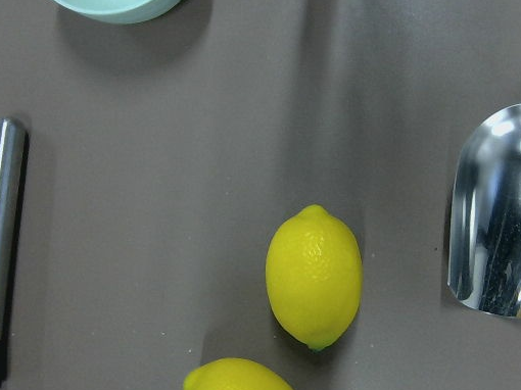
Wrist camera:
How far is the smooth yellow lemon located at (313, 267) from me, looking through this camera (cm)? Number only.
29

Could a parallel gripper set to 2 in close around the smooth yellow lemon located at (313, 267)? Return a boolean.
false

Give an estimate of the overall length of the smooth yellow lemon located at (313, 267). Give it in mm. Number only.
93

